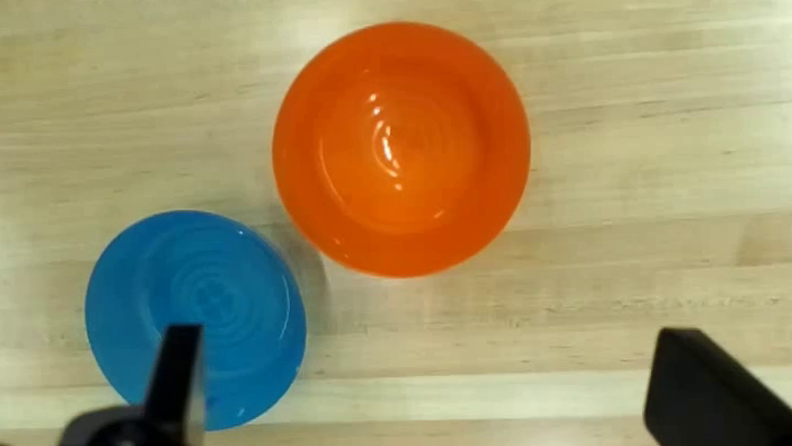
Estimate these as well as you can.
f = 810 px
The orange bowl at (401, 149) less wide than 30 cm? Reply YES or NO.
YES

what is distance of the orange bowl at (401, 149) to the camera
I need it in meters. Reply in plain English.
The orange bowl at (401, 149) is at a depth of 0.427 m.

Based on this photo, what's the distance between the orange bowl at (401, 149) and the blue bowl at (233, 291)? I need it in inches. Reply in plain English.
As the crow flies, the orange bowl at (401, 149) to the blue bowl at (233, 291) is 4.8 in.

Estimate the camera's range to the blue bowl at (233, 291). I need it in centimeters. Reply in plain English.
From the lens, the blue bowl at (233, 291) is about 45.9 cm away.

